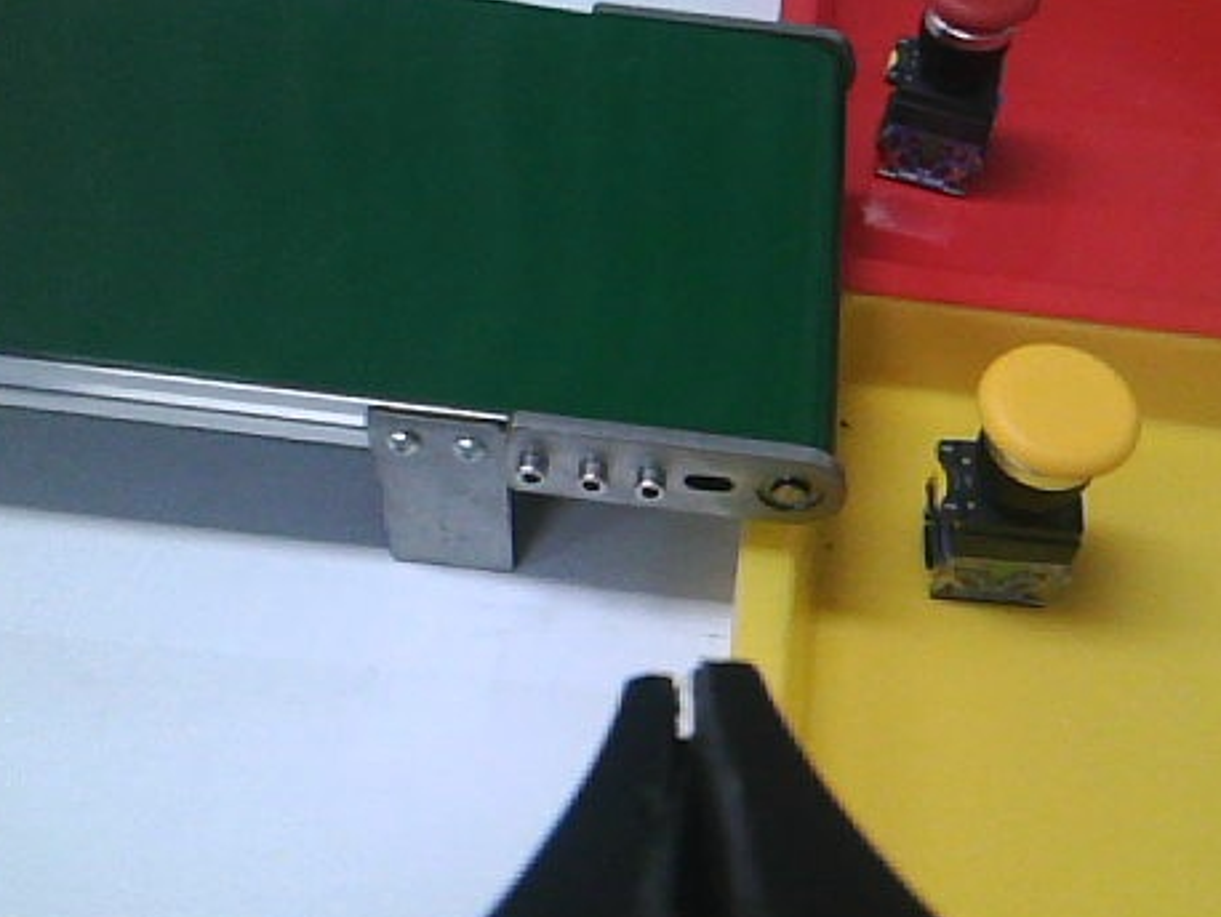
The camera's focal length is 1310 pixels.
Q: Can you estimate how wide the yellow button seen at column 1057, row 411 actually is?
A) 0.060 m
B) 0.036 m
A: B)
